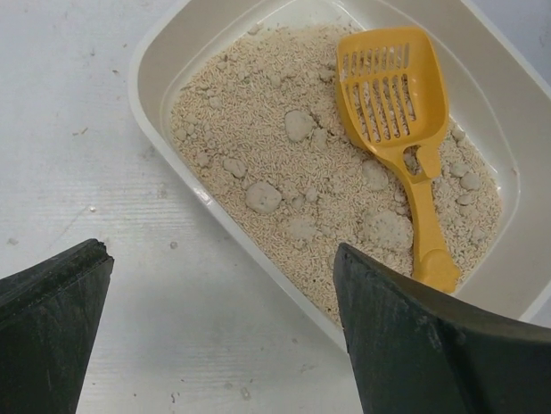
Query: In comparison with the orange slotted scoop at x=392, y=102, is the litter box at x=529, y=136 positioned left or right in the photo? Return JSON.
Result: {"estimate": "right"}
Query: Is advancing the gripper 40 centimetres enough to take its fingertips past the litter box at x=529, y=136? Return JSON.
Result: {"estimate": true}
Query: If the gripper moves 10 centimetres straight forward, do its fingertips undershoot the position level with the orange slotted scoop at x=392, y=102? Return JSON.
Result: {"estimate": true}
